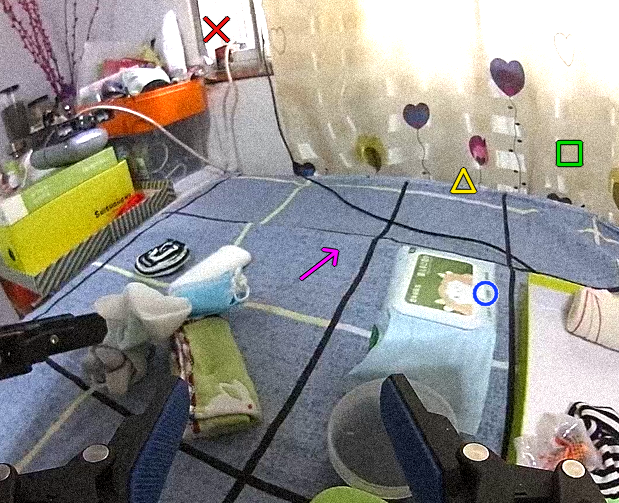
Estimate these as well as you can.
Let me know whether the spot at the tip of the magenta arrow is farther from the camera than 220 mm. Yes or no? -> Yes
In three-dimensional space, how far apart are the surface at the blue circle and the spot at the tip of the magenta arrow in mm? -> About 205 mm
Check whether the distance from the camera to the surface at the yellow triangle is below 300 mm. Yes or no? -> No
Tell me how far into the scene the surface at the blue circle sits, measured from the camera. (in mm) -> About 245 mm
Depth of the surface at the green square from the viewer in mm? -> About 450 mm
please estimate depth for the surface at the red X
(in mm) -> About 715 mm
